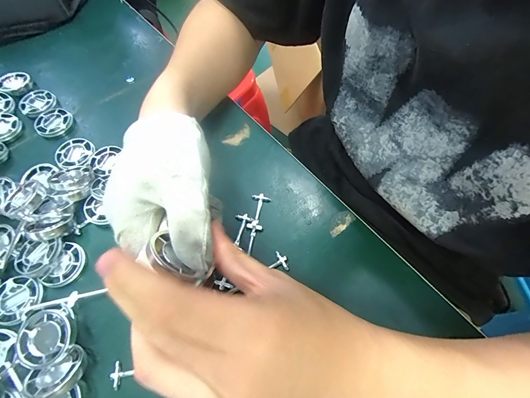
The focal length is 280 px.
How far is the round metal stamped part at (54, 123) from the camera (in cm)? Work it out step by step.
Opposite edges: (33, 123), (74, 123)
Real size ≈ 4.7 cm
Apparent size = 74 − 33 = 41 px
Distance from the camera = focal length × real size / apparent size = 280 × 4.7 / 41 = 32.1 cm
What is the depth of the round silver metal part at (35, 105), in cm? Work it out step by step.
Opposite edges: (20, 112), (55, 95)
Real size ≈ 4.6 cm
Apparent size = √((55 − 20)² + (112 − 95)²) = 39 px
Distance from the camera = focal length × real size / apparent size = 280 × 4.6 / 39 = 33.0 cm
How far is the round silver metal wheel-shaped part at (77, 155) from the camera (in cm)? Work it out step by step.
Opposite edges: (54, 152), (94, 152)
Real size ≈ 4.2 cm
Apparent size = 94 − 54 = 40 px
Distance from the camera = focal length × real size / apparent size = 280 × 4.2 / 40 = 29.4 cm
